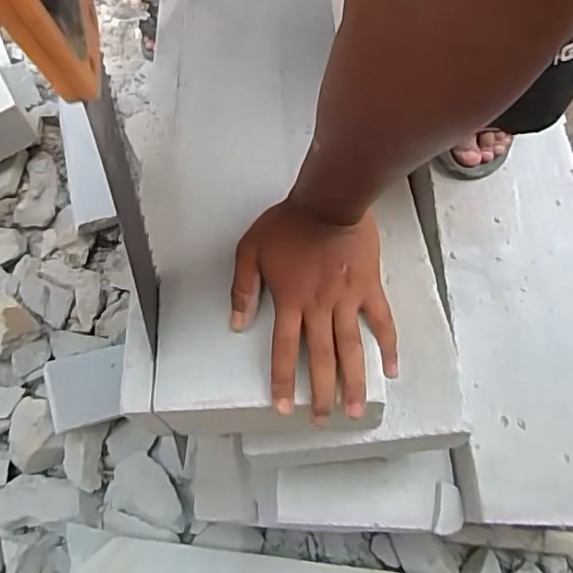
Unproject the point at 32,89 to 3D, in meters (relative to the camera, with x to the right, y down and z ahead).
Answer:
(-0.524, -0.407, 1.080)

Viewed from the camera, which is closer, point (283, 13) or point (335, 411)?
point (335, 411)

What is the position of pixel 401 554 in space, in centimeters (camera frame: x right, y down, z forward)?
(14.8, 34.7, 82.3)

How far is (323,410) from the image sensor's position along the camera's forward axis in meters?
0.415

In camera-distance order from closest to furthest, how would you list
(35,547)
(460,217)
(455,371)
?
1. (455,371)
2. (460,217)
3. (35,547)

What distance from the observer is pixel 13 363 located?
0.880 metres

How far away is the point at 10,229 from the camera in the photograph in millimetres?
979

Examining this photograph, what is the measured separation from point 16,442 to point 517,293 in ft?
2.379

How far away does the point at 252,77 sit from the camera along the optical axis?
0.551 m

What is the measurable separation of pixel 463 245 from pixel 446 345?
0.216m

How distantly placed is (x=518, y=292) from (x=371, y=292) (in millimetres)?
338

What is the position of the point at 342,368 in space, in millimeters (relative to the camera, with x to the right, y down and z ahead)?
(38, 56, 418)

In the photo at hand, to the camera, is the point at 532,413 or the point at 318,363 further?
the point at 532,413

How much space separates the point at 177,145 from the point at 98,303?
0.466 m

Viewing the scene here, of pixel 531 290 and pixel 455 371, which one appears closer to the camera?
pixel 455 371

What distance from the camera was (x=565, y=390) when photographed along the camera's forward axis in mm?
665

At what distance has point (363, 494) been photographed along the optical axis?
61.9 centimetres

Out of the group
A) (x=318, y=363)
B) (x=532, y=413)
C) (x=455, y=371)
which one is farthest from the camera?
(x=532, y=413)

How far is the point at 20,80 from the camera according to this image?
1067 millimetres

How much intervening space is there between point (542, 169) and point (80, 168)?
0.720 meters

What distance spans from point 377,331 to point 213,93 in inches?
11.36

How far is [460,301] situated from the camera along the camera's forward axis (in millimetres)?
689

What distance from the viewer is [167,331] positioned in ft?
1.487
